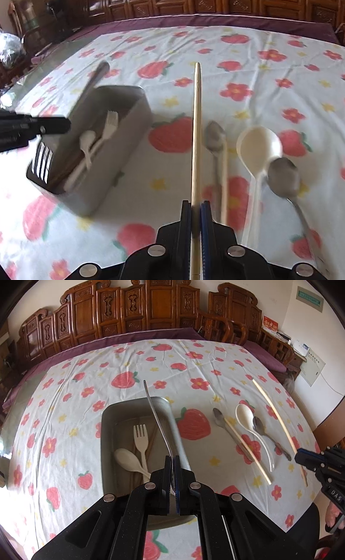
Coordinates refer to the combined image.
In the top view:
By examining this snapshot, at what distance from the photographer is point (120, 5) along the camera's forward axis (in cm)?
141.9

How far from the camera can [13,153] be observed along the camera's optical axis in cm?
40.0

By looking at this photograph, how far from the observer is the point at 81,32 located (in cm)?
153.2

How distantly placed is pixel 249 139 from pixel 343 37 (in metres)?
0.939

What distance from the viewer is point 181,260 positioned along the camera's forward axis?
7.4 centimetres

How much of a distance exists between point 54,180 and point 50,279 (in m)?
0.150

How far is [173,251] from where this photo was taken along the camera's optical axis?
0.261ft

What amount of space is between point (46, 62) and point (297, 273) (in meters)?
1.061

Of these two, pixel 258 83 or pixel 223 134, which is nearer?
pixel 223 134

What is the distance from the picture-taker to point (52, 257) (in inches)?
8.81

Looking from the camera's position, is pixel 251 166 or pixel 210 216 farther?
pixel 251 166

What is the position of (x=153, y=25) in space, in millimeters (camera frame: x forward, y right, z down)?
(1145, -122, -669)

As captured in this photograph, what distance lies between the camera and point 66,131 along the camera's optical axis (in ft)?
0.727

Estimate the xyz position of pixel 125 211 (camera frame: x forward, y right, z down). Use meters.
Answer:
(0.253, -0.059, 0.086)

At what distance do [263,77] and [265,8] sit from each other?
93.4 cm

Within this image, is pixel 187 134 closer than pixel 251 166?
No

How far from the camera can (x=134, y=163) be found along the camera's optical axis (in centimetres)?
30.3

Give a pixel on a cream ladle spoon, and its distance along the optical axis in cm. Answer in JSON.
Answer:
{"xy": [259, 146], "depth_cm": 25.4}

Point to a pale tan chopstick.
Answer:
(196, 142)
